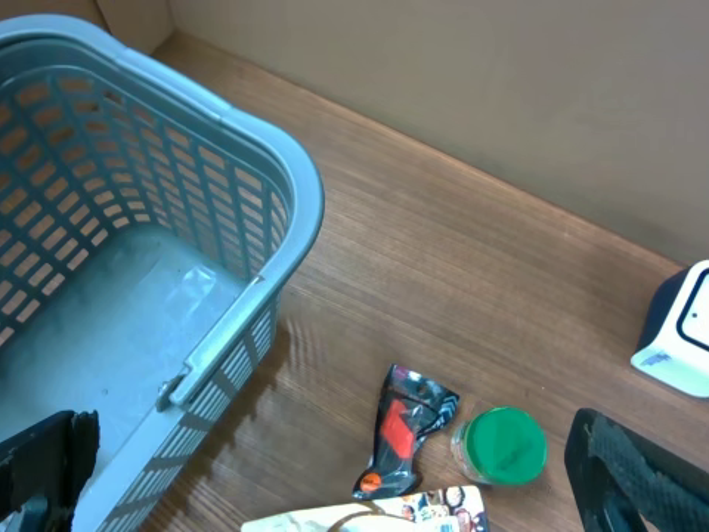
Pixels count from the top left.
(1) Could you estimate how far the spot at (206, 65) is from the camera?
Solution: 71.8 centimeters
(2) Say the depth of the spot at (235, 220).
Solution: 43.0 centimeters
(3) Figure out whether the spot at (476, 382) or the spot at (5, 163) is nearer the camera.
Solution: The spot at (5, 163)
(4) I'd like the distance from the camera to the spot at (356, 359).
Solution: 54.3 centimeters
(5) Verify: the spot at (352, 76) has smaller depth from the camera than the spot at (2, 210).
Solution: No
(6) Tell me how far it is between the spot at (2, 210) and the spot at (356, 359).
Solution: 38.2 centimeters
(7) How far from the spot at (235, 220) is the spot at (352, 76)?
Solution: 32.8 centimeters
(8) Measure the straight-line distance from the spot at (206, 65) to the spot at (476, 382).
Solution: 59.2 centimeters
